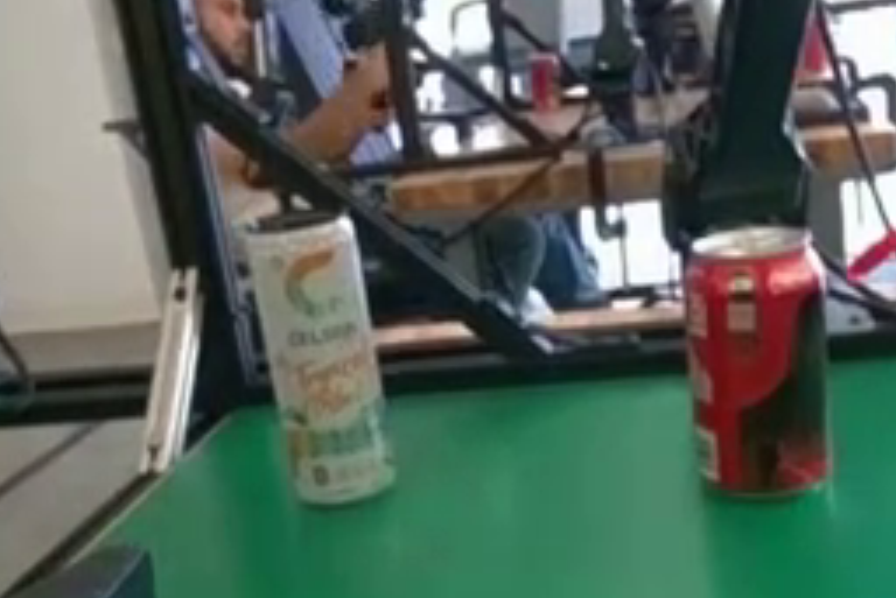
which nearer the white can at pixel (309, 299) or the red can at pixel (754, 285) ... the red can
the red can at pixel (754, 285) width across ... 62 mm
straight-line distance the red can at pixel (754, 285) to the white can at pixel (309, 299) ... 229 mm
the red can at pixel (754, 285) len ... 129 mm
